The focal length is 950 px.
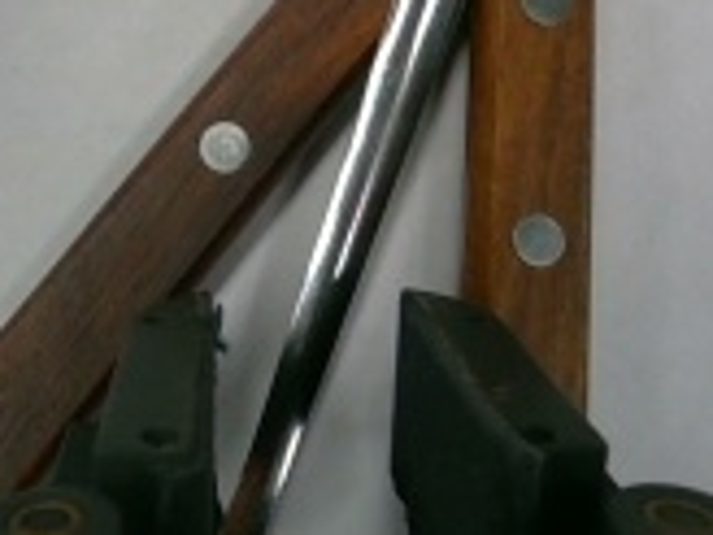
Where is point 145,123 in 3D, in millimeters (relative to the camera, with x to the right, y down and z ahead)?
(-27, -18, 119)

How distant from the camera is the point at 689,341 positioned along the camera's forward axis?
0.125 m

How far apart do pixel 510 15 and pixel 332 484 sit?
60mm

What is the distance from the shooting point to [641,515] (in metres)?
0.073

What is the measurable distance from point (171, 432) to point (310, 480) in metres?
0.048

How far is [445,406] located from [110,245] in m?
0.047

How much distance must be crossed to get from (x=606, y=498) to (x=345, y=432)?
0.049 meters

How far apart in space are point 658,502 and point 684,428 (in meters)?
0.053

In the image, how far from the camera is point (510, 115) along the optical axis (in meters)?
0.114

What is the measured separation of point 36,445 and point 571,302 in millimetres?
66

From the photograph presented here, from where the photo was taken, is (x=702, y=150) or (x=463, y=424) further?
(x=702, y=150)

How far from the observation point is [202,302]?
4.47 inches

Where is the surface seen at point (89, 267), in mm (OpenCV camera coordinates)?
(-32, 0, 110)

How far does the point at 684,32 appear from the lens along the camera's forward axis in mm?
127

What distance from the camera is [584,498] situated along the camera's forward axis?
7.4 centimetres

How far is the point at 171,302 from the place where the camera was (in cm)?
11.3

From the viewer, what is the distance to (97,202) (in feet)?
0.387

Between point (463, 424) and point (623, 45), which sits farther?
point (623, 45)

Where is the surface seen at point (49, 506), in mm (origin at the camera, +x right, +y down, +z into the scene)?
(-23, 18, 68)

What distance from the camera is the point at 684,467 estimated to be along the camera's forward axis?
0.124 m
